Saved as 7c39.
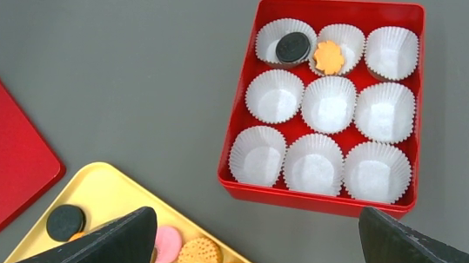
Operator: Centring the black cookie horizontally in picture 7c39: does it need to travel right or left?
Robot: Right
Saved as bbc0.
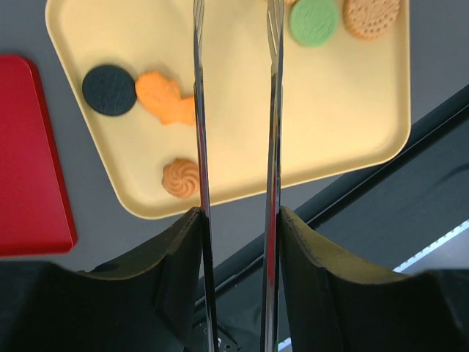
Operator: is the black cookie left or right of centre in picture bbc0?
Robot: Left
